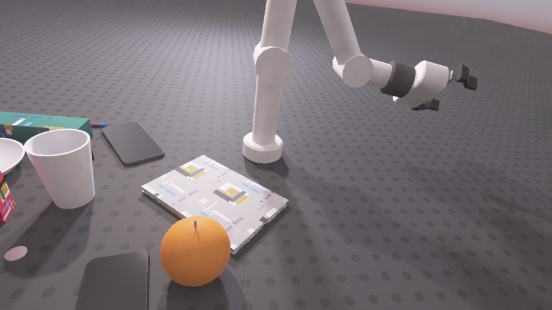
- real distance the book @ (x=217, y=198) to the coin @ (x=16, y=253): 25.3 cm.
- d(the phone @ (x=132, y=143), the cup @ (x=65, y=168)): 19.5 cm.
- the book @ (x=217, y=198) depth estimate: 47.7 cm.
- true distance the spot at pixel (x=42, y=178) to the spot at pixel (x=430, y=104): 70.5 cm.
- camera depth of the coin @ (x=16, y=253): 36.4 cm.
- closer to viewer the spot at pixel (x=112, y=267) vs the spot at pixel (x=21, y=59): The spot at pixel (x=112, y=267).
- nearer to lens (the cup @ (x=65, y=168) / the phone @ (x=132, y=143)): The cup.
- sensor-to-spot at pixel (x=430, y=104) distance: 65.2 cm.
